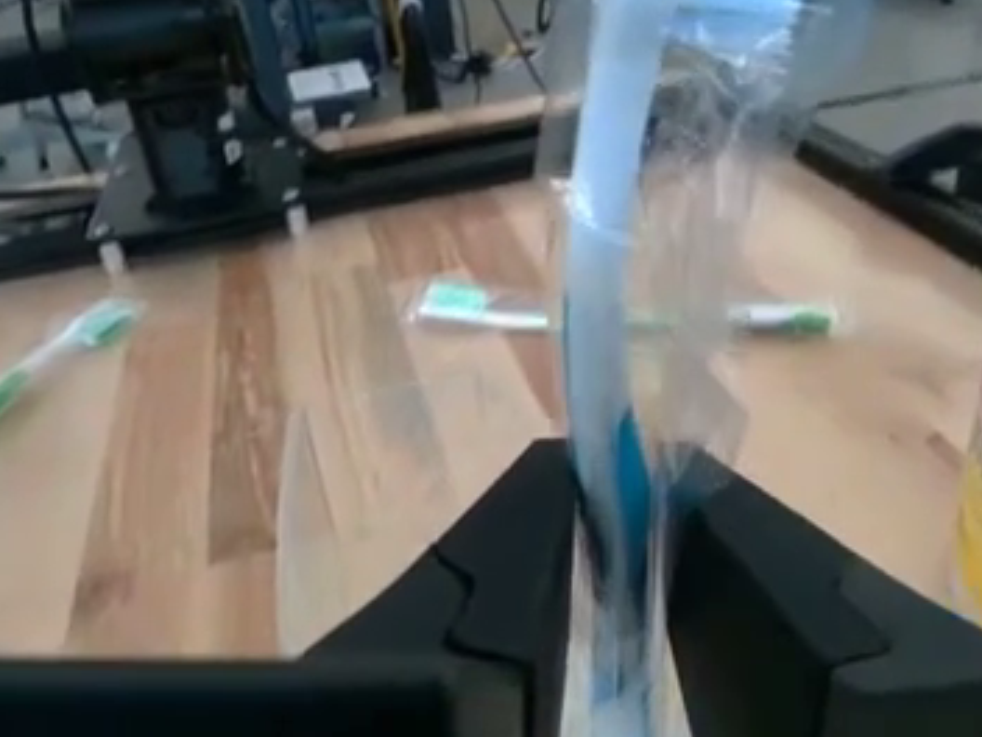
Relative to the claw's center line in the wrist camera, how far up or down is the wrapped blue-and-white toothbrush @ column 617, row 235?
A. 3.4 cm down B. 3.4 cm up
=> B. 3.4 cm up
